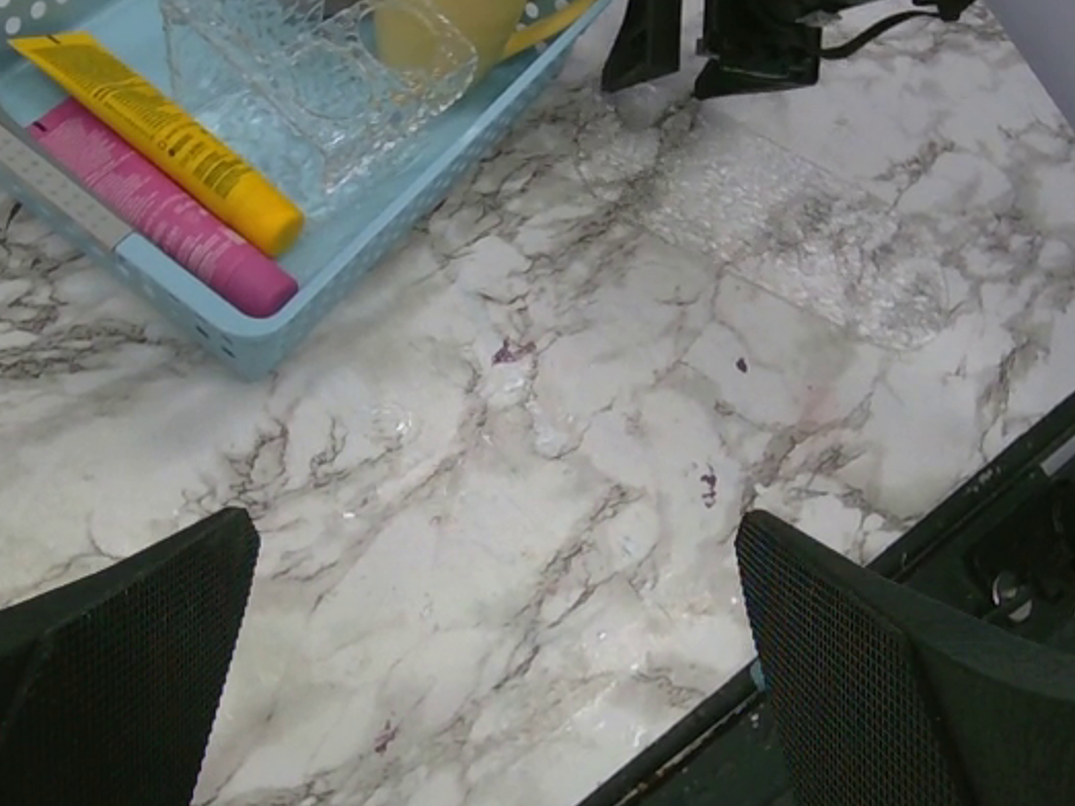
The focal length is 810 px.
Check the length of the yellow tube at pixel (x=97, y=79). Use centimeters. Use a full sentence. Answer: The estimate for the length of the yellow tube at pixel (x=97, y=79) is 15.2 centimeters.
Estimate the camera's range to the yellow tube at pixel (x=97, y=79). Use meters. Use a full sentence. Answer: The yellow tube at pixel (x=97, y=79) is at a depth of 0.378 meters.
